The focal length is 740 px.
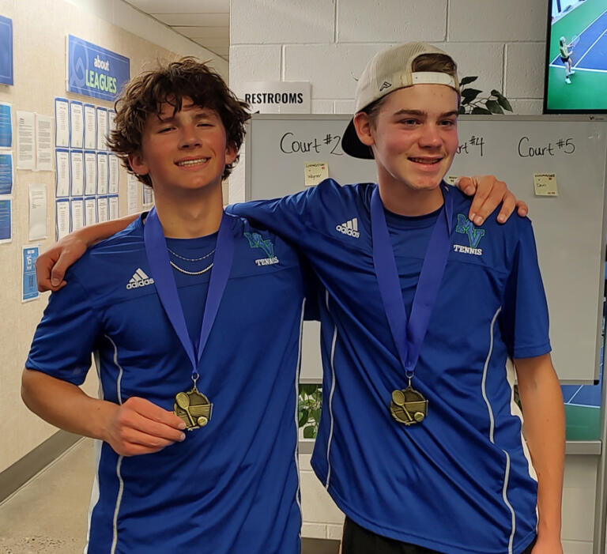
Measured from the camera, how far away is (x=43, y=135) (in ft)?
13.3

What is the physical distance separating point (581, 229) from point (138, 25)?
4214mm

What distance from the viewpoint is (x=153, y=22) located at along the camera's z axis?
6078 millimetres

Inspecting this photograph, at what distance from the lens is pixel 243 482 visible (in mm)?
1324

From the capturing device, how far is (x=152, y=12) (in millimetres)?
5793

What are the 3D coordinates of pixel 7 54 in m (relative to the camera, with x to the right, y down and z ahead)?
(-1.46, -1.10, 3.66)

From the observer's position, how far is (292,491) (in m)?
1.41

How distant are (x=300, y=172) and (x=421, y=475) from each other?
1539 millimetres

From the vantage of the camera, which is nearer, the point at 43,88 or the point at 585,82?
the point at 585,82

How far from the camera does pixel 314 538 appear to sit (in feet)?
9.64

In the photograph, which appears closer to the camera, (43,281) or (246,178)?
(43,281)

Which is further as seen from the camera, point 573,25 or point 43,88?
point 43,88

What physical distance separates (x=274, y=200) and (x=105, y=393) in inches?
22.0

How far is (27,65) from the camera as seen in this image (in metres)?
3.91

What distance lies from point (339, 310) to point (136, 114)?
1.80 feet

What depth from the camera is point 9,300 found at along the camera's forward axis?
384cm

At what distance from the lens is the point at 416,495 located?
53.2 inches

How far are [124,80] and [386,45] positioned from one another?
112 inches

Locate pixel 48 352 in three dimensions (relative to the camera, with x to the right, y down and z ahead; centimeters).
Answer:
(-47, 14, 137)

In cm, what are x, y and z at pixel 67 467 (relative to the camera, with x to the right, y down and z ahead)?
(-138, 112, 435)

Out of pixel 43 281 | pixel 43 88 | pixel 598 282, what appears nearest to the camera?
pixel 43 281

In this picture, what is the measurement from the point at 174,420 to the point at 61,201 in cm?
344

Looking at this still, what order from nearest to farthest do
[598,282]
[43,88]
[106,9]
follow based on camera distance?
[598,282] < [43,88] < [106,9]
